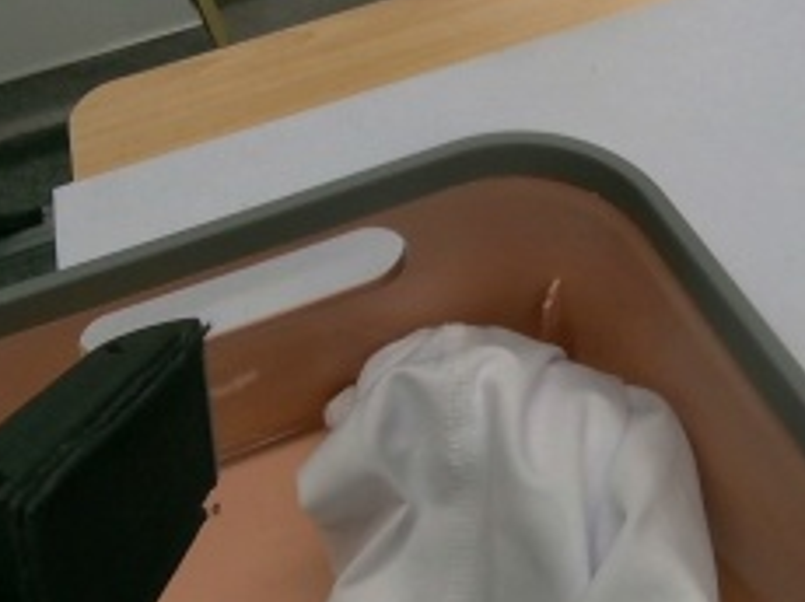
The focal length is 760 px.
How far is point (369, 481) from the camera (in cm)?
17.4
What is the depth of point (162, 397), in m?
0.080
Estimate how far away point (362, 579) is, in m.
0.176
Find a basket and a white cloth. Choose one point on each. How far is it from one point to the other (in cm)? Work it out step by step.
Basket: at (750, 358), depth ≈ 15.2 cm
White cloth: at (516, 530), depth ≈ 15.9 cm
Gap in the image plane ≈ 5.9 cm
Depth gap = 15.9 - 15.2 = 0.7 cm
Total distance = √(gap in the image plane² + depth gap²) = √(5.9² + 0.7²) = 5.9 cm
